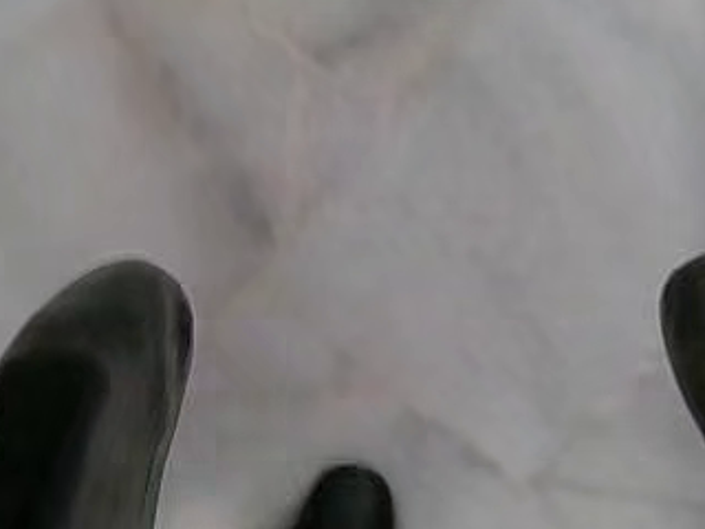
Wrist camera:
How far away does the spot at x=69, y=300 sit from the point where this was shot in cm? Tell me briefly.
Answer:
It's 9 centimeters away.
Kindly provide the distance between the spot at x=505, y=230 and the spot at x=69, y=300. Give it in cm. Tell me briefly.
Answer:
Roughly 57 centimeters in a straight line.
What distance separates the spot at x=120, y=203 from the camera in cm? Tell me briefly.
Answer:
It's about 67 centimeters away.
The spot at x=505, y=230 — depth in cm? Tell me briefly.
Answer:
I'd estimate 64 centimeters.
